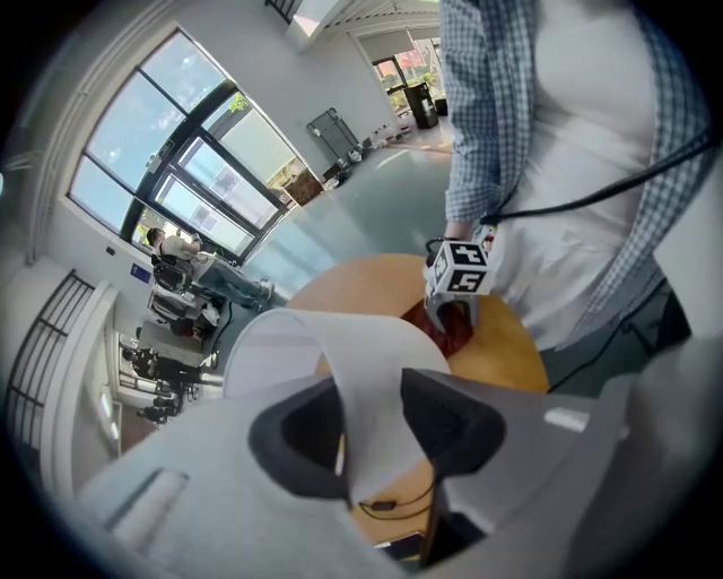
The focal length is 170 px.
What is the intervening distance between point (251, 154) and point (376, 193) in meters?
2.338

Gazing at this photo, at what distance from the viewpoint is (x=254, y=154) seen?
6.898 feet

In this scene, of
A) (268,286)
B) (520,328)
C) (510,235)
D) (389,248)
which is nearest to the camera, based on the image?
(510,235)

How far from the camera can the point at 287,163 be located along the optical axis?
2.491 metres

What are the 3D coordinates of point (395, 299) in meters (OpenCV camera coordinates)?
(0.077, 0.033, 0.469)

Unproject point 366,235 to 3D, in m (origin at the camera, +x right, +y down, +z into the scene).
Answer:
(-0.018, -0.523, 1.676)

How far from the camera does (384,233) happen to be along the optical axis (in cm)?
157.2

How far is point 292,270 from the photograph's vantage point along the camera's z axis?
2040 millimetres

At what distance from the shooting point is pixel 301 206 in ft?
9.032

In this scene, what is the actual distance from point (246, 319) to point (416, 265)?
2606mm

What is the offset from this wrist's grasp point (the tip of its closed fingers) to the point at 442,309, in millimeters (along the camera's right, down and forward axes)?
(146, -8, 226)

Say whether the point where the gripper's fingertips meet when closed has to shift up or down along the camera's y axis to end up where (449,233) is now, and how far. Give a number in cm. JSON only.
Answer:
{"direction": "up", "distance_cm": 15.3}

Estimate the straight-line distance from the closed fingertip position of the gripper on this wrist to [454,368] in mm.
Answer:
316

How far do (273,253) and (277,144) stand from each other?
1.947 metres

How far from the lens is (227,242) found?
2.685m

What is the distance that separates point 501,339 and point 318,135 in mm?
3428

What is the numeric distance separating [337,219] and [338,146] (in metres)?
1.668

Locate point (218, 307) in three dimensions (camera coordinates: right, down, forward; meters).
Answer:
(-3.092, 0.406, 2.835)

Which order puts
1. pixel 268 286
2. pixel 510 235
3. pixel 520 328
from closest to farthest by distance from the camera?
pixel 510 235 → pixel 520 328 → pixel 268 286

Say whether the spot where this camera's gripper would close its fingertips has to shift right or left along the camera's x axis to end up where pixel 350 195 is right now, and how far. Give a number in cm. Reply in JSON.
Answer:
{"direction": "left", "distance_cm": 25.2}

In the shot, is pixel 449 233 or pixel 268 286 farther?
pixel 268 286

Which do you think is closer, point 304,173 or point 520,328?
point 520,328

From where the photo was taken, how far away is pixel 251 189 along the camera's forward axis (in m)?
2.423

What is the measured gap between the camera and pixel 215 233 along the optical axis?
8.048 feet

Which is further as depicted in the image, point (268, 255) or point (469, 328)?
point (268, 255)

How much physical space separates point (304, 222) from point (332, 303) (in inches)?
90.94

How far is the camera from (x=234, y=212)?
246.0 cm
